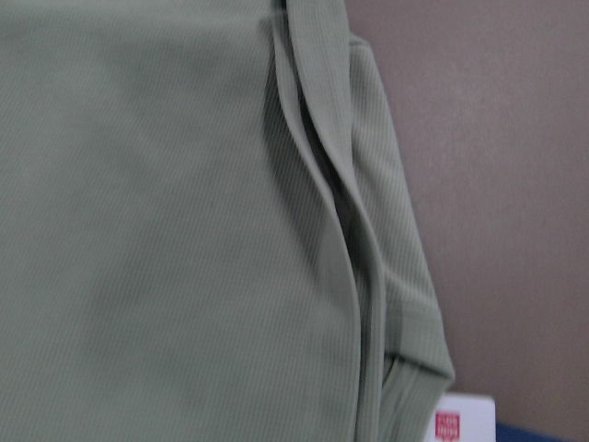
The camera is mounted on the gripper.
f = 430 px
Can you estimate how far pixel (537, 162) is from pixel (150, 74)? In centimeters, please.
~21.1 centimeters
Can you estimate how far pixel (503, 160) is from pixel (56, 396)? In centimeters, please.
~23.9 centimeters
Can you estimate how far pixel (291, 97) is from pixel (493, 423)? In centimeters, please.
~18.1 centimeters
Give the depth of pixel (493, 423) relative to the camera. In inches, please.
~7.3 inches
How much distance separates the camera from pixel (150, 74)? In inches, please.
~9.1 inches
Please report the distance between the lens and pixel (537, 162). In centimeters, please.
~22.1 centimeters
